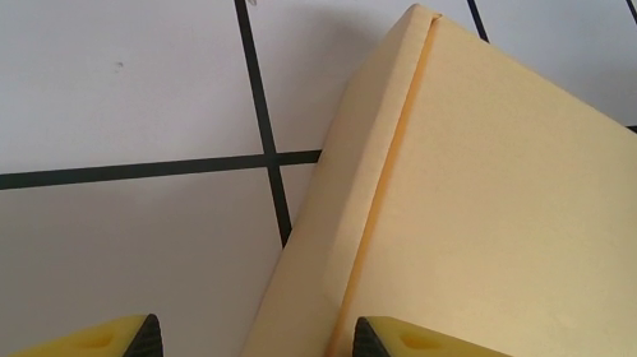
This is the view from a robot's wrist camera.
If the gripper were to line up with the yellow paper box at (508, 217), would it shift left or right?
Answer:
Pretty sure it's right.
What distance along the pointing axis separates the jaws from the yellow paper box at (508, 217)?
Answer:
35 mm ahead.
